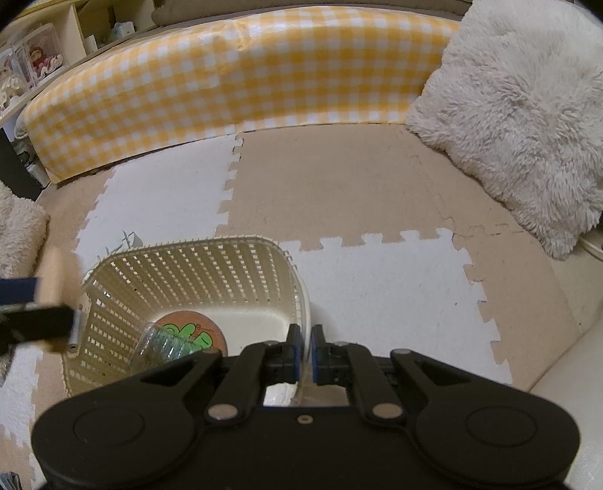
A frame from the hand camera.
In camera coordinates, the point at column 316, row 220 has a depth of 0.332m.
The shaggy white cushion at column 519, row 124 appears at a camera distance of 0.246m.
Of the point at column 227, row 155 and the yellow checked bolster at column 241, row 75, the more remote from the camera is the point at column 227, row 155.
Between the point at column 248, row 343 and the point at column 94, row 170, the one lying at greater depth is the point at column 94, row 170.
Along the camera's viewing axis, the point at column 141, row 349 is 0.230m out.
The z-distance from the camera to the point at column 264, row 302 is 0.255m.
